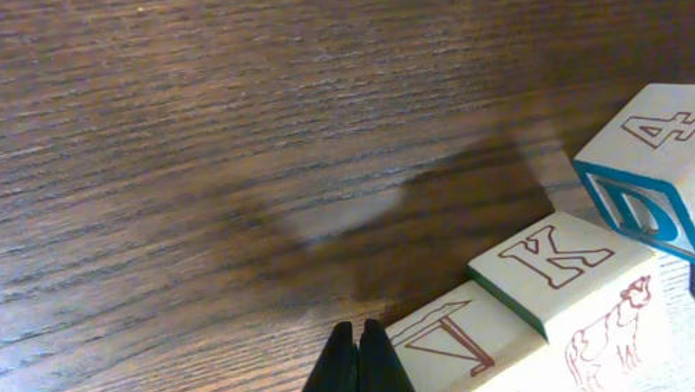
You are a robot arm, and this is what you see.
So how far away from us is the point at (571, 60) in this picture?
110 mm
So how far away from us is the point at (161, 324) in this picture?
98 mm
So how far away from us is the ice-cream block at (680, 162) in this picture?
94 mm
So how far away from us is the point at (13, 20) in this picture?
77 mm
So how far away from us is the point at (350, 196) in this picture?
103 mm
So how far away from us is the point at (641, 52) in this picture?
116 mm
